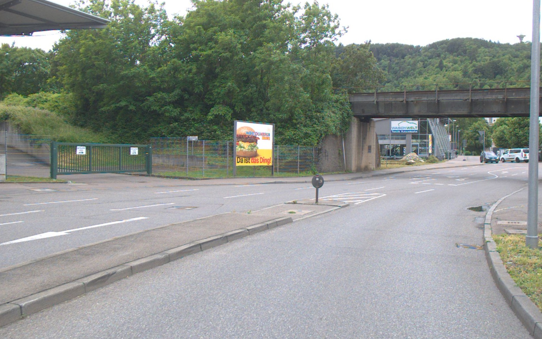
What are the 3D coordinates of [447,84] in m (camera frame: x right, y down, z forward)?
(13.23, -6.10, 39.28)

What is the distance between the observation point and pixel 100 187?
2376cm

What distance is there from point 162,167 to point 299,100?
37.9ft

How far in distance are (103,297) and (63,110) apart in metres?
49.9

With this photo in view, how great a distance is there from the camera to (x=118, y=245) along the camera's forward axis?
8.33 m

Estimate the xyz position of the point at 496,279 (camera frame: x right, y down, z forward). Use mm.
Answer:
(3110, 1449, 7240)

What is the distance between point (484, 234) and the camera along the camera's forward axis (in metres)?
11.5

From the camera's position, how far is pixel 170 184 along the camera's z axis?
2653 centimetres

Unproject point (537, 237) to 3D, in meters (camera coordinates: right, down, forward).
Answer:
(4.41, 1.08, 8.64)

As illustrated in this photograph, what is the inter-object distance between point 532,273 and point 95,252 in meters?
6.09

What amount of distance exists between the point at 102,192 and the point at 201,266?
14.9 m

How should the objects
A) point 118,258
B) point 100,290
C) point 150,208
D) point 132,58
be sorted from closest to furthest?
point 100,290, point 118,258, point 150,208, point 132,58

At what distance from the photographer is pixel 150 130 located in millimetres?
42533

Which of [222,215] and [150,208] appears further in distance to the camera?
[150,208]

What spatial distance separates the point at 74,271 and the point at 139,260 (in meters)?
0.98

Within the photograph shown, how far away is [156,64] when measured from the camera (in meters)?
45.8

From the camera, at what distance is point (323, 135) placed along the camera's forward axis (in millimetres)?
40070

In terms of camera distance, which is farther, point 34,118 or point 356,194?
point 34,118

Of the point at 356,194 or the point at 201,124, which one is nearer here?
the point at 356,194

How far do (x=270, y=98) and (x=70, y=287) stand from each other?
3948 centimetres

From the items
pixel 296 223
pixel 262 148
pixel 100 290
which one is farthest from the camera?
pixel 262 148

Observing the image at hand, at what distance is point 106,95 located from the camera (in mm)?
44282

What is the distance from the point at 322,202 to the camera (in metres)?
17.5
